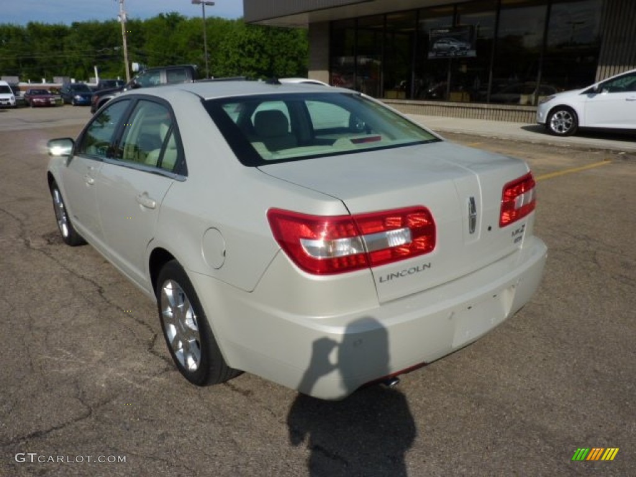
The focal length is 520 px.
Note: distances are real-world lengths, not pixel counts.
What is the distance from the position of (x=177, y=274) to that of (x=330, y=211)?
3.39ft

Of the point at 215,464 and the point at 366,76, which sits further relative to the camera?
the point at 366,76

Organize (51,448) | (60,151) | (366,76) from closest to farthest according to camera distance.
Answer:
(51,448) → (60,151) → (366,76)

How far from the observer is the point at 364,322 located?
2059 millimetres

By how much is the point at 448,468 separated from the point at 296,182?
4.53 feet

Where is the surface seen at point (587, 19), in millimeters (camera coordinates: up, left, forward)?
(5809, -7160, 13836)

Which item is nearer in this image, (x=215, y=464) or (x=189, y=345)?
(x=215, y=464)

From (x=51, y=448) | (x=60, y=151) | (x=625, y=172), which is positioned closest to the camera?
(x=51, y=448)

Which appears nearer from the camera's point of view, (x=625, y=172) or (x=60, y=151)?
(x=60, y=151)

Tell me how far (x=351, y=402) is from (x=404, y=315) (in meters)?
0.81

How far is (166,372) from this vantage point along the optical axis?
296 cm

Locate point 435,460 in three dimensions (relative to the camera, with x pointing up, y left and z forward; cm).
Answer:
(-97, -51, 228)

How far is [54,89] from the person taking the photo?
184 ft

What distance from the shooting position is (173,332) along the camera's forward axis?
2.91 meters

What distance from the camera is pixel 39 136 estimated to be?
15.9 metres

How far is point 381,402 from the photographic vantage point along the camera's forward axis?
269 centimetres

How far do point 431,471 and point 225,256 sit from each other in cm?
127

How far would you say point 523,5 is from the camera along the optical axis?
1514 centimetres

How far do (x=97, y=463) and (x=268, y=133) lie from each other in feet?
5.88

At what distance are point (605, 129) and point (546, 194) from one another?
20.0 ft

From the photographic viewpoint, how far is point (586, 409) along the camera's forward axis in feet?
8.50

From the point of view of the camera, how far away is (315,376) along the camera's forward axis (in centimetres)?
211

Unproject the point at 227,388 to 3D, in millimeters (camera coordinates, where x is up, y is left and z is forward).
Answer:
(-808, 487, 2809)
